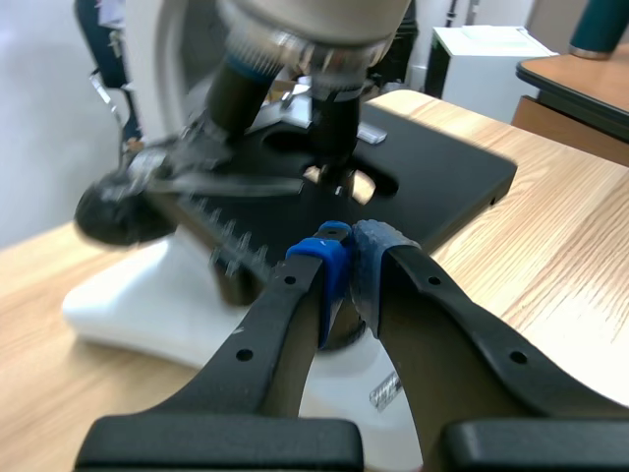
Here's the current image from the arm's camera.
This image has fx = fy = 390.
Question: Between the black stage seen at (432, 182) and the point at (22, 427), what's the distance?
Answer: About 31.9cm.

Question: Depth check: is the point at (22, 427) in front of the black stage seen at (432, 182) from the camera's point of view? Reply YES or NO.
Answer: NO.

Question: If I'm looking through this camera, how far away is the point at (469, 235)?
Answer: About 42.6cm.

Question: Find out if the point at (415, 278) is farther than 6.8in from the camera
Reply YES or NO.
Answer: NO.

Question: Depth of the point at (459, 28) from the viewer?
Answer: About 189.7cm.

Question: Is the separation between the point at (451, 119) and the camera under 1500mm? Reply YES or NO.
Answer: YES.

